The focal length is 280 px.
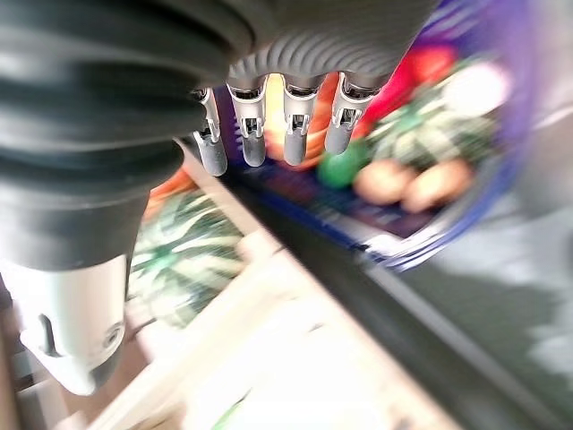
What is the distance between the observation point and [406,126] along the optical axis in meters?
0.431

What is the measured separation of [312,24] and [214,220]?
35.3 centimetres

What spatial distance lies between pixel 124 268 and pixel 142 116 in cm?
4.2

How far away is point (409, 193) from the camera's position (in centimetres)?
43.2

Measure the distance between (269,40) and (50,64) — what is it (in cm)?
4.7

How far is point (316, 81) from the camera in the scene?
117 millimetres

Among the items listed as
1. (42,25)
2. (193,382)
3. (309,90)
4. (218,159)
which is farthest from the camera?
(193,382)

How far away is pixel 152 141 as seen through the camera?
0.055 meters

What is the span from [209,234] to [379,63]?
0.341 meters

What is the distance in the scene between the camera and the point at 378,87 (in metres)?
0.126

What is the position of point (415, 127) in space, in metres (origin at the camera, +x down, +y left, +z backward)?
(-0.150, -0.213, -0.423)

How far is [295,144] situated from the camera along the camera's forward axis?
6.98 inches

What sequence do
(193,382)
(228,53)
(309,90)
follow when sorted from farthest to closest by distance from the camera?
(193,382) > (309,90) > (228,53)

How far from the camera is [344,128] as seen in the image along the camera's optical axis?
17.3 cm

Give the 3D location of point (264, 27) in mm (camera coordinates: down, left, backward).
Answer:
(-44, 2, -62)

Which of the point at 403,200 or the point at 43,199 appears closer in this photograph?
the point at 43,199

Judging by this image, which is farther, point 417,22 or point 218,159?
point 218,159

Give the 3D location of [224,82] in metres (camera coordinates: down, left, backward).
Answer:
(-0.035, 0.012, -0.068)

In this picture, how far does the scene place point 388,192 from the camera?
44.7 centimetres

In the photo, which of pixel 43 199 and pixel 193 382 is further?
pixel 193 382

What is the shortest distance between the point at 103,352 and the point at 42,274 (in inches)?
1.33

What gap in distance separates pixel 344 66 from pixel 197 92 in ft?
0.154

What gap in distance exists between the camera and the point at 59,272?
0.197 ft
